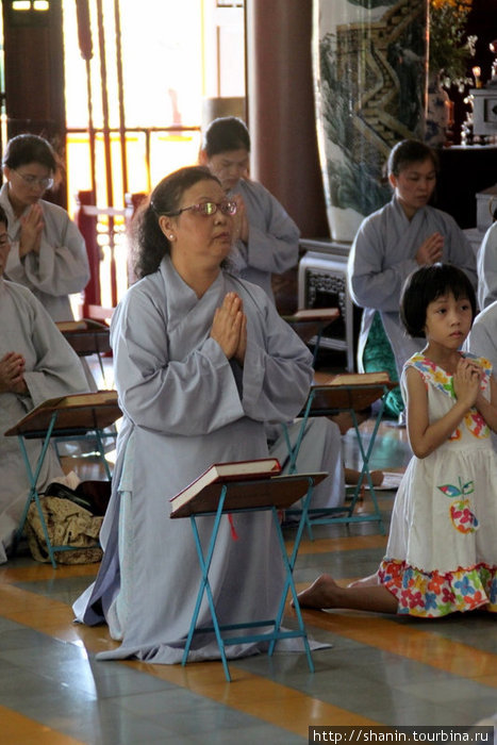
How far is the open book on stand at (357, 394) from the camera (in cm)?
710.9
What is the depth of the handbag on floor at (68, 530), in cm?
672.8
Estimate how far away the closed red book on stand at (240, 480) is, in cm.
487.0
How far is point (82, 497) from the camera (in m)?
6.890
